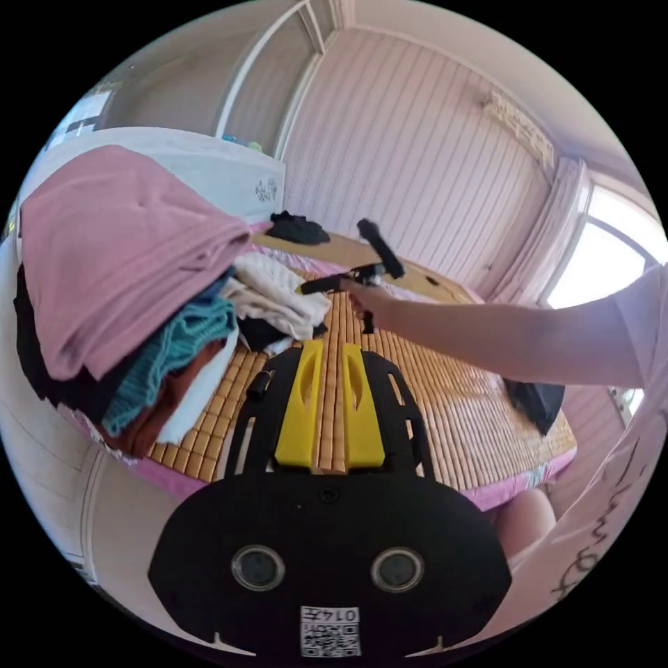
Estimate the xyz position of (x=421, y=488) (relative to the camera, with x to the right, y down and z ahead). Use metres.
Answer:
(0.025, 0.044, 0.046)

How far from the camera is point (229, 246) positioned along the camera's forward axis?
18.1cm

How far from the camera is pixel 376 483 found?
4.8cm

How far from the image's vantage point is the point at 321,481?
4.9 centimetres

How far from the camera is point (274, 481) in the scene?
4.8cm

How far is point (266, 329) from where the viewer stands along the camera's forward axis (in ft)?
1.31

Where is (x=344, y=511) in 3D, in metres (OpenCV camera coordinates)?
(0.002, 0.046, 0.041)

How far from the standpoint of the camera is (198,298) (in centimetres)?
19.3

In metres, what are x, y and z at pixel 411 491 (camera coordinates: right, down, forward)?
(0.022, 0.044, 0.045)

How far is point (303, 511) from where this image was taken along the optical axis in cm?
4.1

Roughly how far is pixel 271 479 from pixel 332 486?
0.02 m

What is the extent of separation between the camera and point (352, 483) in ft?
0.16

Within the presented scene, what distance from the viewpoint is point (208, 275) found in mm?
168
